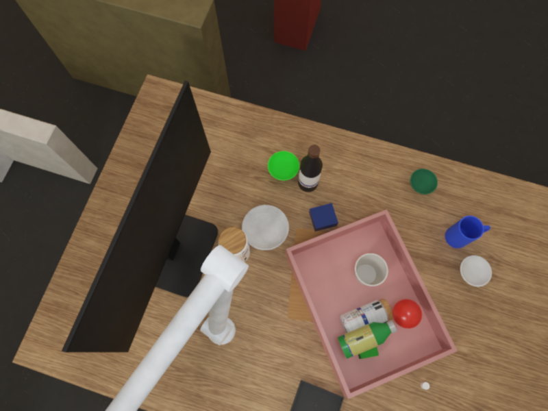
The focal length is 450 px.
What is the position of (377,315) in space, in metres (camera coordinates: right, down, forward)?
(0.266, 0.283, 1.172)

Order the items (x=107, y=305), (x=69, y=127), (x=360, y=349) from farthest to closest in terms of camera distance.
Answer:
(x=69, y=127)
(x=360, y=349)
(x=107, y=305)

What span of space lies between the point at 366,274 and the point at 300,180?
32.2cm

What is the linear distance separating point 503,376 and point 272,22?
1991mm

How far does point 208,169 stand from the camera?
137.1cm

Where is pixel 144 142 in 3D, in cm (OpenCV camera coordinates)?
(-39.9, -19.5, 139.9)

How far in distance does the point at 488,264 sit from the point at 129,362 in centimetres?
101.1

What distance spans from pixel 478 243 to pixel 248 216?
2.165 ft

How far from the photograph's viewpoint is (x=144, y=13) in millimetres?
1631

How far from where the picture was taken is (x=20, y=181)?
7.105 feet

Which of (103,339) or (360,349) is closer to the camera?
(103,339)

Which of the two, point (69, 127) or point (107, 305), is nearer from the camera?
point (107, 305)

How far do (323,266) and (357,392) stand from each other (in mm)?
338

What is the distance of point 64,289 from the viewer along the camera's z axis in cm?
126.2

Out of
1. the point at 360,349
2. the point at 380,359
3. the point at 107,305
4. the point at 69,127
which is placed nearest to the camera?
the point at 107,305

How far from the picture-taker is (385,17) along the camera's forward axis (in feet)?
8.028

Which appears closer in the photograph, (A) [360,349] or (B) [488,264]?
(A) [360,349]

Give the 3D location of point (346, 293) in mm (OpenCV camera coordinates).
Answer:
(199, 243, 1253)

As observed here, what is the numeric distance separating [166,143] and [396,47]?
6.024 feet

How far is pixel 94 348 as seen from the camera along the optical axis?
89.5 cm

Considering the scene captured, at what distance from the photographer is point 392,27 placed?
2427mm

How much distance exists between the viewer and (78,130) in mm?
2247

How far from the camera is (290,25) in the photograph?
2233mm
